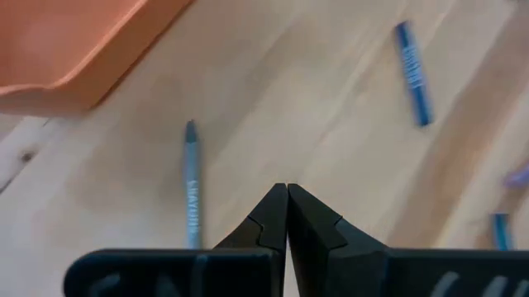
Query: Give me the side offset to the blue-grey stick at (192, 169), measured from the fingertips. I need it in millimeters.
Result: 58 millimeters to the left to line up with the blue-grey stick at (192, 169).
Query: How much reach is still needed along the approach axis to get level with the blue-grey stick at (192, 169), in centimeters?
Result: 6.2 centimeters more.
